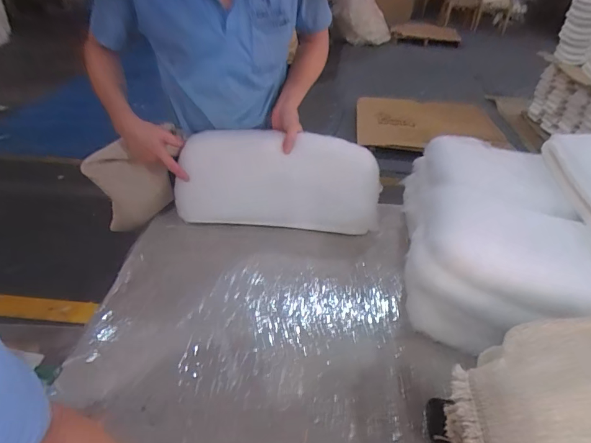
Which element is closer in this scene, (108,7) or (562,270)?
(562,270)

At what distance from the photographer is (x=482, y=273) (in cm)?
57.2

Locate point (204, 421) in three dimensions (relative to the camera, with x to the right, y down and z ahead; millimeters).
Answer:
(-137, 301, 574)

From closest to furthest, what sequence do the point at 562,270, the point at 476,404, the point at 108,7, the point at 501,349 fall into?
the point at 476,404 < the point at 501,349 < the point at 562,270 < the point at 108,7

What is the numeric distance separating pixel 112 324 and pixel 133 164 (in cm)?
36.2

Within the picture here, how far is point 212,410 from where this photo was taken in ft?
1.949

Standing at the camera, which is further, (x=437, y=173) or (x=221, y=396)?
(x=437, y=173)

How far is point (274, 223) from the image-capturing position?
951 millimetres

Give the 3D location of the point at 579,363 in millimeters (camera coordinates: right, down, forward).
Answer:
(345, 172, 463)

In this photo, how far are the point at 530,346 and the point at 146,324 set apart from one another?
0.631 m

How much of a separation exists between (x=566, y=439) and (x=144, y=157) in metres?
0.864

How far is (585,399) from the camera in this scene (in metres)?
0.436

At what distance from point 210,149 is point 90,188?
1.702m

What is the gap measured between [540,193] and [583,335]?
311mm

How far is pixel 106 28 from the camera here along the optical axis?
89.0 cm

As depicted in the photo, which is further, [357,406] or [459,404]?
[357,406]

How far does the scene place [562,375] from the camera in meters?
0.457

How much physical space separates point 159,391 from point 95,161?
1.705 ft

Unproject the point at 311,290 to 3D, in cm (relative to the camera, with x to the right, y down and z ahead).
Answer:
(3.4, 14.1, 77.9)

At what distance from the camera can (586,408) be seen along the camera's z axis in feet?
1.412

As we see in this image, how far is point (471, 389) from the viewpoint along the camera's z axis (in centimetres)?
47.6

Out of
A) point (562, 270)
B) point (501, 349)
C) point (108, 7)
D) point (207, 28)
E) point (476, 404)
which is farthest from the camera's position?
point (108, 7)

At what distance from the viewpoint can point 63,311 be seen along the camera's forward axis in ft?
5.587
